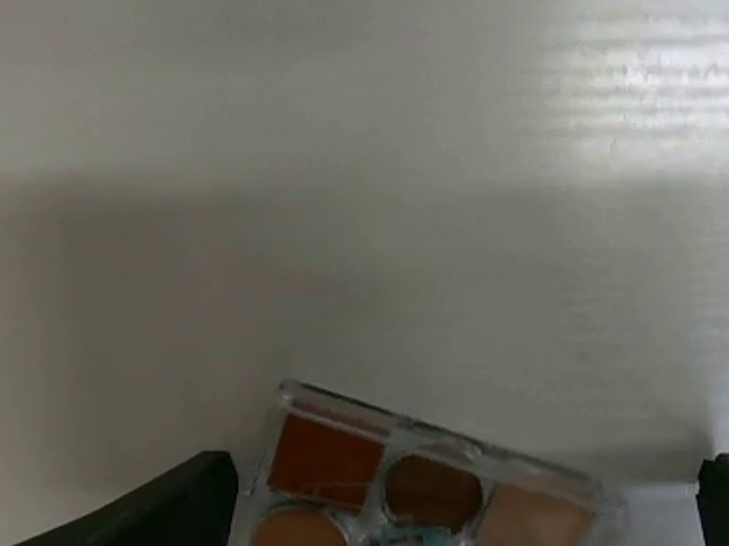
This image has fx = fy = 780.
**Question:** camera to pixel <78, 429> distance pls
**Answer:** about 15.6cm

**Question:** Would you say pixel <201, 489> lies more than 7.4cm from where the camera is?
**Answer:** yes

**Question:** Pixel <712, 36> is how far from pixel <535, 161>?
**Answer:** about 3.4cm

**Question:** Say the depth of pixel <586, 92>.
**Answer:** about 12.8cm

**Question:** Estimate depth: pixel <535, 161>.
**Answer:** about 13.2cm

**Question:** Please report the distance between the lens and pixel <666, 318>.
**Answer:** about 13.5cm

